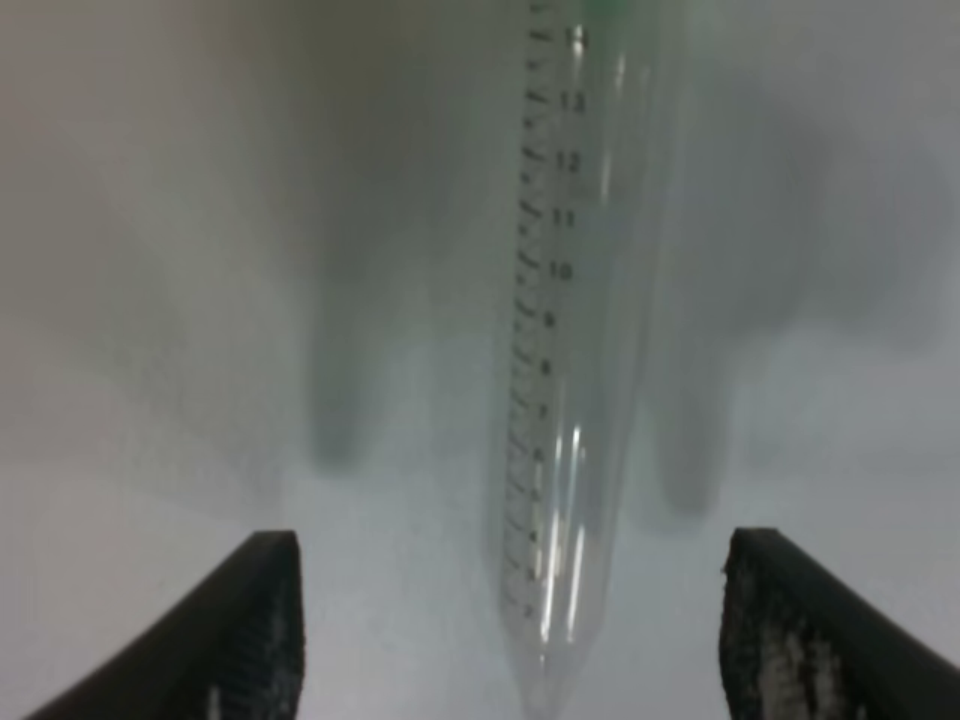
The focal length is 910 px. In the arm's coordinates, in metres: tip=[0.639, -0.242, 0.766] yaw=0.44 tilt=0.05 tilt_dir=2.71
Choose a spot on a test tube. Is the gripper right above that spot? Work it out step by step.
Test tube: at (578, 377)
Spot straight below the gripper: (499, 503)
Offset right in the picture ~ 0.011 m
Offset up in the picture ~ 0.021 m
Picture right, in the arm's axes = (cos(yaw), sin(yaw)) = (cos(0.44), sin(0.44)) = (0.905, 0.426)
Picture up, in the arm's axes = (-sin(yaw), cos(yaw)) = (-0.426, 0.905)
Move = offset right * picture right + offset up * picture up = 0.011 * (0.905, 0.426) + 0.021 * (-0.426, 0.905) = (0.001, 0.024) m
Goal = tip + move = (0.639, -0.242) + (0.001, 0.024) = (0.640, -0.218) m
Distance to move = sqrt(0.001**2 + 0.024**2) = 0.024 m
Lined up (within 0.02 m)? 0.024 >= 0.02, so no
